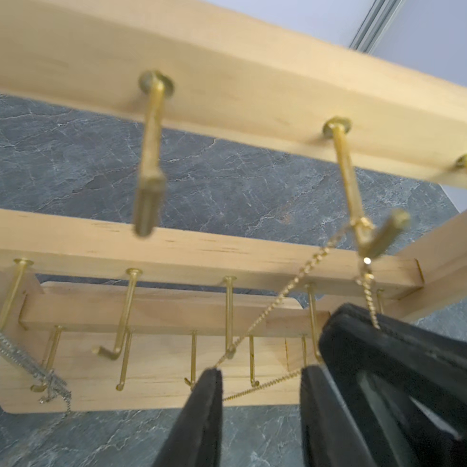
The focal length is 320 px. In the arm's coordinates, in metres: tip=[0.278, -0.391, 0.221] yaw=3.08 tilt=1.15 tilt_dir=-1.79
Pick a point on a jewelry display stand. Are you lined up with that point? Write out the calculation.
Jewelry display stand: pixel (240, 85)
Spot straight below the gripper: (168, 434)
Gap right in the image: about -0.025 m (as if seen from straight overhead; perspective puts the point's pixel right of the landing spot)
Gap up in the image: about 0.042 m
Image right, in the arm's axes = (cos(yaw), sin(yaw)) = (cos(3.08), sin(3.08)) = (-0.998, 0.062)
Image up, in the arm's axes = (-sin(yaw), cos(yaw)) = (-0.062, -0.998)
Move = gap right * image right + gap up * image up = -0.025 * (-0.998, 0.062) + 0.042 * (-0.062, -0.998) = (0.022, -0.043) m
Goal = tip + move = (0.278, -0.391) + (0.022, -0.043) = (0.300, -0.434) m
Distance to move = sqrt(0.022^2 + (-0.043)^2) = 0.048 m
Lined up (within 0.02 m)? 0.048 >= 0.02, so no
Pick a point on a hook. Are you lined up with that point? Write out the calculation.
Hook: pixel (348, 179)
Spot straight below the gripper: (168, 434)
Gap right in the image: about 0.000 m
Gap up in the image: about 0.026 m
Image right, in the arm's axes = (cos(yaw), sin(yaw)) = (cos(3.08), sin(3.08)) = (-0.998, 0.062)
Image up, in the arm's axes = (-sin(yaw), cos(yaw)) = (-0.062, -0.998)
Move = gap right * image right + gap up * image up = 0.000 * (-0.998, 0.062) + 0.026 * (-0.062, -0.998) = (-0.002, -0.026) m
Goal = tip + move = (0.278, -0.391) + (-0.002, -0.026) = (0.276, -0.417) m
Distance to move = sqrt((-0.002)^2 + (-0.026)^2) = 0.026 m
Lined up (within 0.02 m)? 0.026 >= 0.02, so no
